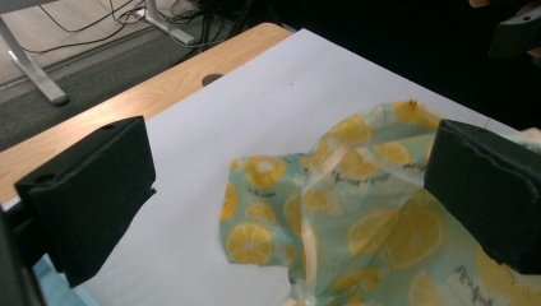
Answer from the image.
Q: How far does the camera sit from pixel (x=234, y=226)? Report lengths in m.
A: 0.29
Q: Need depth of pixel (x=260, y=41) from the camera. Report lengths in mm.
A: 601
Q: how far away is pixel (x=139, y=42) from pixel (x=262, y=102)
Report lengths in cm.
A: 151
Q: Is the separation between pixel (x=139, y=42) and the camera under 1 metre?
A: no
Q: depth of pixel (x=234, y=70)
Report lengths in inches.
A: 19
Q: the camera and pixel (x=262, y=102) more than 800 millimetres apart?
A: no
